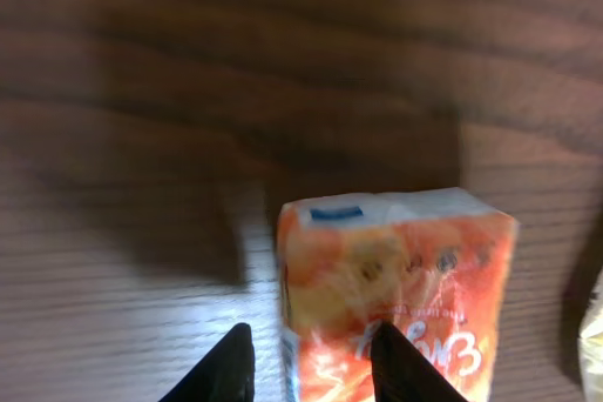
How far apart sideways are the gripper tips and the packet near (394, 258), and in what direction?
Right 0.7 inches
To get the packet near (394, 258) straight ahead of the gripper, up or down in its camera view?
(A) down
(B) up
(B)
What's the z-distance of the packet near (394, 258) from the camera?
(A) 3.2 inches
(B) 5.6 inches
(A)
